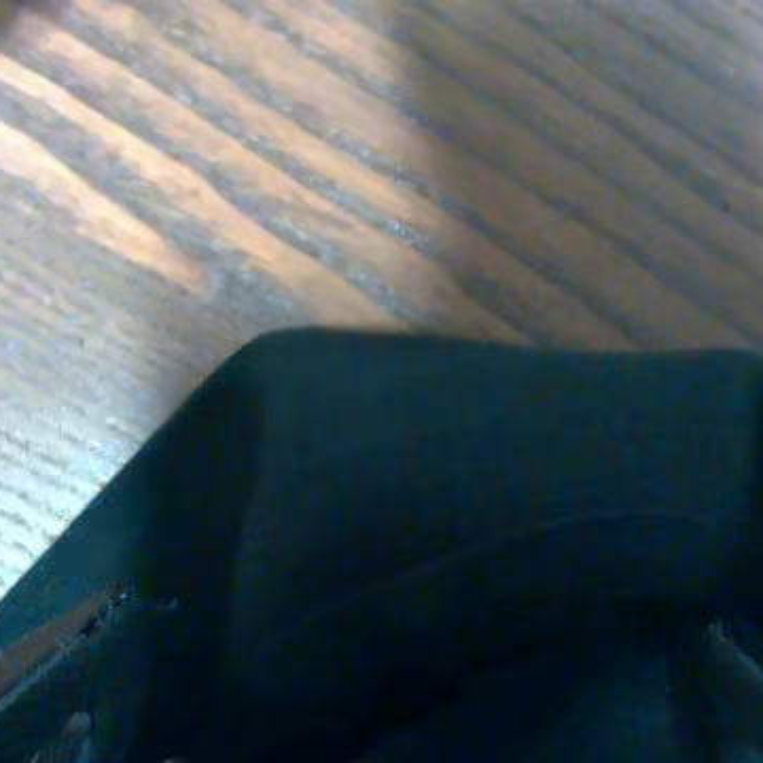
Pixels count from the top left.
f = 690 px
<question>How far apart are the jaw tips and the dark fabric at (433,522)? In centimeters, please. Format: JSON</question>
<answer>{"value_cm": 2.3}</answer>
